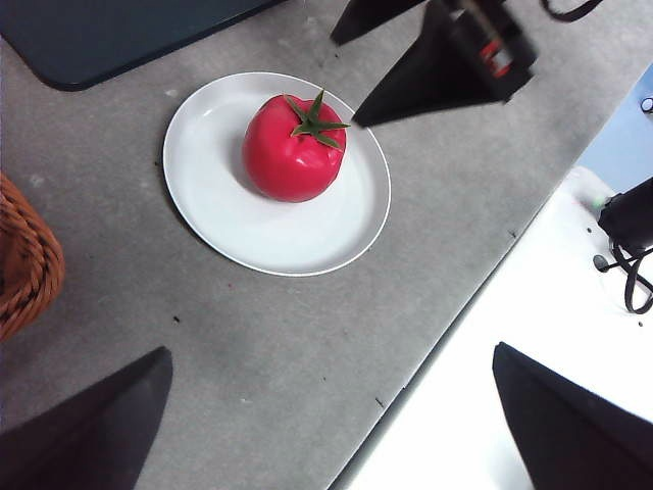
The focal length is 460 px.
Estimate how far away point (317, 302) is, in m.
0.361
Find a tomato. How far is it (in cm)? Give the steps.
Position in the image: (294, 150)
Endpoints: (295, 96), (295, 202)
Size in the image = 202 − 96 = 106 px
True size ≈ 7.9 cm
Distance from the camera = focal length × true size / size in the image = 460 × 7.9 / 106 = 34.3 cm
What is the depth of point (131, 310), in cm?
31.1
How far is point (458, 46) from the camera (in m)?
0.225
